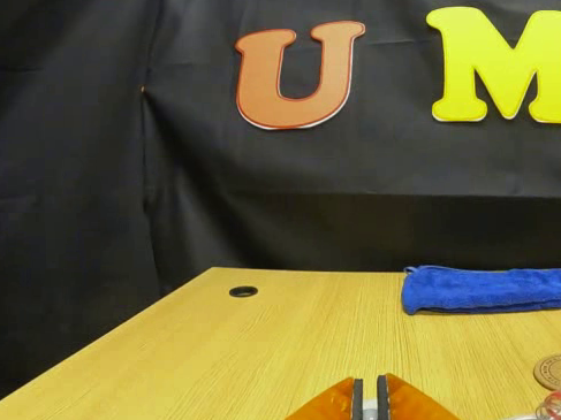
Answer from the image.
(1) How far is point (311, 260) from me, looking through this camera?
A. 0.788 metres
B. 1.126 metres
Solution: A
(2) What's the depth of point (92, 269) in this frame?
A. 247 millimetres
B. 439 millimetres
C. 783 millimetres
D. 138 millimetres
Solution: C
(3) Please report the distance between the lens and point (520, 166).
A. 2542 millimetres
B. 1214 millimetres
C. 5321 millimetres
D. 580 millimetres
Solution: D
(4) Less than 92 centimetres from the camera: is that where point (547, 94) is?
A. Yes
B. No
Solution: A
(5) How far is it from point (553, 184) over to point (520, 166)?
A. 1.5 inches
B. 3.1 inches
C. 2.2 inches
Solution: B
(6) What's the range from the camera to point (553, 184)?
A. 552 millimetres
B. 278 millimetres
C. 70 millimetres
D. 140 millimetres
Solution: A
